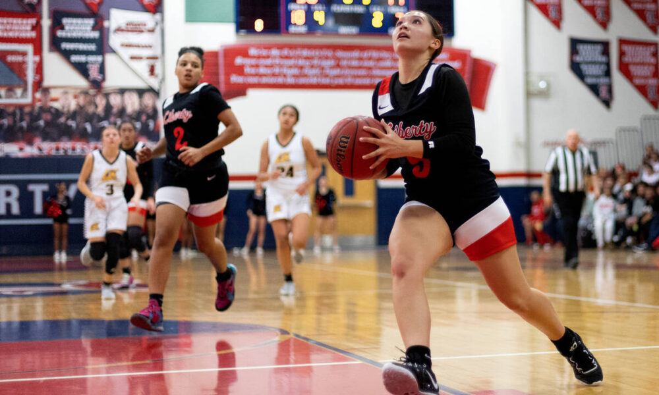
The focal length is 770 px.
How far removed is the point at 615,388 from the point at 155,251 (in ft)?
9.44

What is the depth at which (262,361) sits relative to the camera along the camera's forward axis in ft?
13.1

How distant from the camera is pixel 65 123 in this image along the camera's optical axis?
1611 centimetres

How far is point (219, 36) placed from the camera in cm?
1711

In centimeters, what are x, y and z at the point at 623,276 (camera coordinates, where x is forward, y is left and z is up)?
(915, -350, -94)

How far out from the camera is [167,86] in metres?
16.7

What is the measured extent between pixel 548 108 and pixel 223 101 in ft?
50.1

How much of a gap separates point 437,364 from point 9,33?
48.2 feet

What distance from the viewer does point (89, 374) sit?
3.67 m

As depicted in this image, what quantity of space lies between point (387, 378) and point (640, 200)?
13972 mm

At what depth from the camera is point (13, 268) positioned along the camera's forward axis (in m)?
12.2

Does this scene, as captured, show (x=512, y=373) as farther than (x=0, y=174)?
No

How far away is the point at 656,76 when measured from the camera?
19.6m

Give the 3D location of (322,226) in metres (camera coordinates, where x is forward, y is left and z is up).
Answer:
(16.91, 0.15, -0.63)

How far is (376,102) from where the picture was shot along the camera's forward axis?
10.9 ft

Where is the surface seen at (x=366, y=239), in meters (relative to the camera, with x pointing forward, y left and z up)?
(18.34, -0.87, -1.00)

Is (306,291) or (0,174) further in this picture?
(0,174)

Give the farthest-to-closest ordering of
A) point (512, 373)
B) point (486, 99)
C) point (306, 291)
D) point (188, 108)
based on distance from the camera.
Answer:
point (486, 99), point (306, 291), point (188, 108), point (512, 373)

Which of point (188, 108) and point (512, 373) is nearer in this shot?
point (512, 373)

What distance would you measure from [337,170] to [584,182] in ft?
25.0

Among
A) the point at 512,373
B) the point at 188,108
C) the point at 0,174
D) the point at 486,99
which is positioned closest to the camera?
the point at 512,373

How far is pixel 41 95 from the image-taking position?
52.6 feet

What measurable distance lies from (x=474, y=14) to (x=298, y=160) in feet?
40.0
